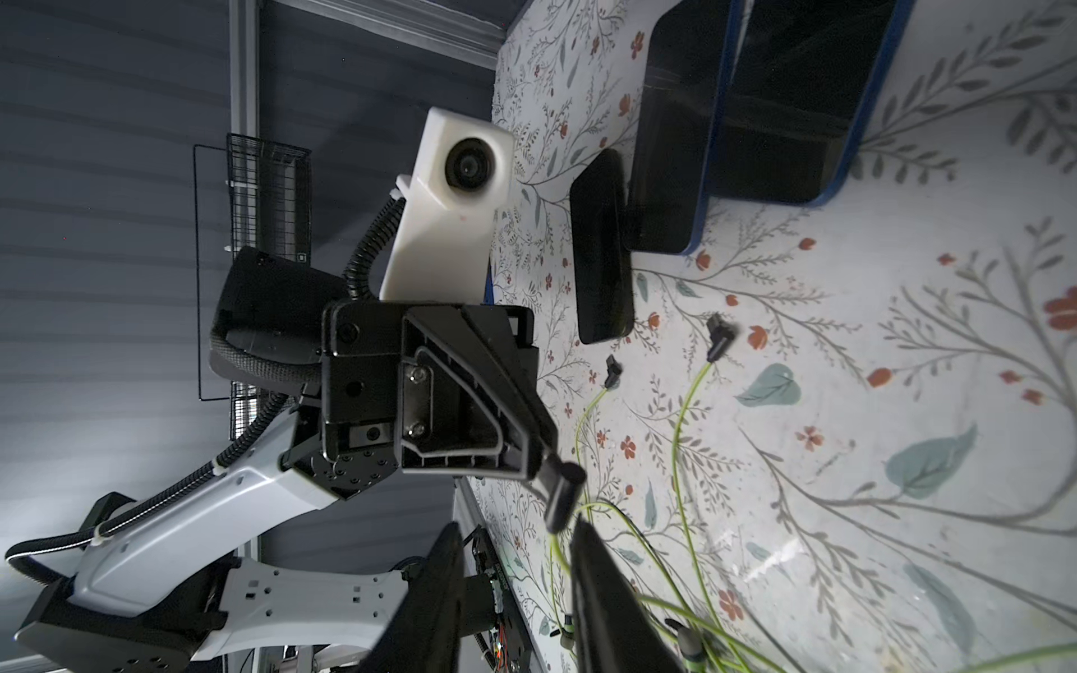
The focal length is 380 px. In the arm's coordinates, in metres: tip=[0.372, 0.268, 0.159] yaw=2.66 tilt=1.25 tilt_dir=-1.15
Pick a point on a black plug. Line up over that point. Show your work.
Black plug: at (562, 486)
Going straight down, the gripper lands at: (865, 494)
Gap right in the image ≈ 0.006 m, ignoring height (the point only appears left of the landing spot because of the viewpoint)
Gap up in the image ≈ 0.014 m
Image right, in the arm's axes = (cos(yaw), sin(yaw)) = (cos(2.66), sin(2.66)) = (-0.886, 0.463)
Image up, in the arm's axes = (-sin(yaw), cos(yaw)) = (-0.463, -0.886)
Move = gap right × image right + gap up × image up = 0.006 × (-0.886, 0.463) + 0.014 × (-0.463, -0.886) = (-0.012, -0.010) m
New position = tip + move = (0.372, 0.268) + (-0.012, -0.010) = (0.360, 0.258) m
Distance to move = √((-0.012)² + (-0.010)²) = 0.016 m
Lined up before moving (within 0.02 m)? 0.016 < 0.02, so yes
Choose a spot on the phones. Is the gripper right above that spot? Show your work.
Phones: at (603, 250)
Going straight down, the gripper lands at: (865, 494)
Gap right in the image ≈ -0.152 m
Gap up in the image ≈ 0.147 m
Image right, in the arm's axes = (cos(yaw), sin(yaw)) = (cos(2.66), sin(2.66)) = (-0.886, 0.463)
Image up, in the arm's axes = (-sin(yaw), cos(yaw)) = (-0.463, -0.886)
Move = gap right × image right + gap up × image up = -0.152 × (-0.886, 0.463) + 0.147 × (-0.463, -0.886) = (0.067, -0.201) m
New position = tip + move = (0.372, 0.268) + (0.067, -0.201) = (0.439, 0.067) m
Distance to move = √(0.067² + (-0.201)²) = 0.212 m
Lined up (within 0.02 m)? 0.212 ≥ 0.02, so no
